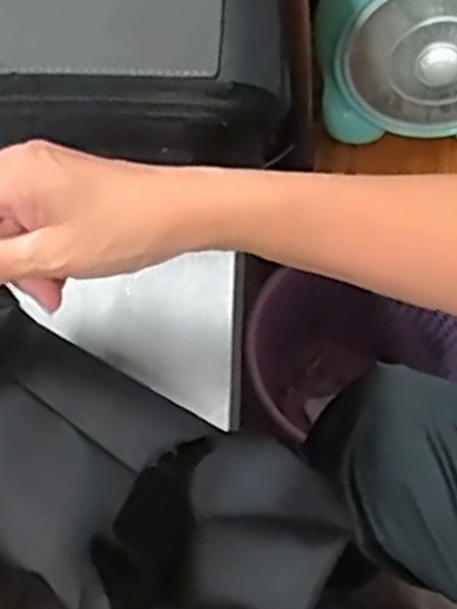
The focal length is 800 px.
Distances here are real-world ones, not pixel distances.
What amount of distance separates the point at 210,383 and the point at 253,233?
0.398 ft

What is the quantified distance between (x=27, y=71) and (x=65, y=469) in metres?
0.21

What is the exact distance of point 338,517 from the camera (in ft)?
1.41

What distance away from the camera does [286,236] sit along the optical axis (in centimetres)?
38.4

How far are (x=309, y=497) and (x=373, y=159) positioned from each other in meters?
0.55

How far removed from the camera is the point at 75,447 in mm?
415

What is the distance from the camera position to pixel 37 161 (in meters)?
0.36

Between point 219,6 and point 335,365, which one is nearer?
point 219,6

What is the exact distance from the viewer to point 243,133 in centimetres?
49.1

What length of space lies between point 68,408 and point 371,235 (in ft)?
0.61

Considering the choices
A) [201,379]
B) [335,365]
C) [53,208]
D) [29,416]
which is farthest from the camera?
[335,365]

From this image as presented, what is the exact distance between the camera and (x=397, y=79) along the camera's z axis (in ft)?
2.60

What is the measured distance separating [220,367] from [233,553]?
4.19 inches

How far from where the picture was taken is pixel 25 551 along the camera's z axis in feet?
1.25

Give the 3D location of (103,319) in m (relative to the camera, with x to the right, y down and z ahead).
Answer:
(-0.077, 0.009, 0.490)

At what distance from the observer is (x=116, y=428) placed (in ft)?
1.42

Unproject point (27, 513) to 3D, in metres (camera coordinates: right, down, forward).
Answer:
(-0.100, 0.104, 0.394)

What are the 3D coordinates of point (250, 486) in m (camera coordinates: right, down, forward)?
(0.011, 0.095, 0.415)

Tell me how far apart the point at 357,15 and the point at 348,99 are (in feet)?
0.32

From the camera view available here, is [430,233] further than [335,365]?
No

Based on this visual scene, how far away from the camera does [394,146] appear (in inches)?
34.39

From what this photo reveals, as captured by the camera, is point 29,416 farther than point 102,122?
No

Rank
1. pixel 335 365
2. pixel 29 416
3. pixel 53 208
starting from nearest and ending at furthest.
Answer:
pixel 53 208, pixel 29 416, pixel 335 365
